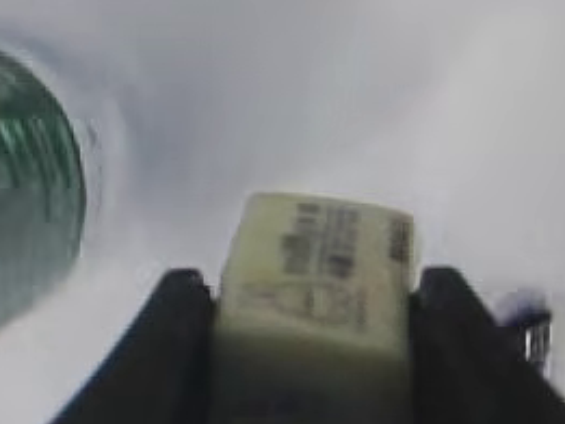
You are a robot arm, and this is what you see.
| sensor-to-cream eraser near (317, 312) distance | 10.9 cm. |
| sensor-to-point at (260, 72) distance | 23.0 cm. |
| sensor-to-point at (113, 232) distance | 24.0 cm. |
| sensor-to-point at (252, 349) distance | 10.7 cm. |
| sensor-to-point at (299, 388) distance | 10.7 cm. |
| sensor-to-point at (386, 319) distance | 10.8 cm. |
